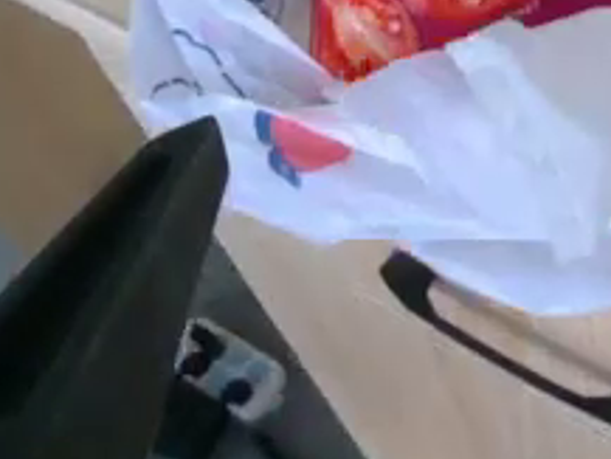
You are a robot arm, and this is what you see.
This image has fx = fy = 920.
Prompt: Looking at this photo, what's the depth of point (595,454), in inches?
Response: roughly 17.6 inches

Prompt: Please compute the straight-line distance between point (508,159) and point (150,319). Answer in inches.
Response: roughly 4.3 inches

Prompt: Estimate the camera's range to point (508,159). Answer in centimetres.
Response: roughly 19.1 centimetres

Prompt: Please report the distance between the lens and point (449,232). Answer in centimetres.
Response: roughly 26.5 centimetres

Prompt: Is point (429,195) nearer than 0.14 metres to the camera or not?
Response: no

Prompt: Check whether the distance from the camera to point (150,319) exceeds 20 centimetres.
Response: no

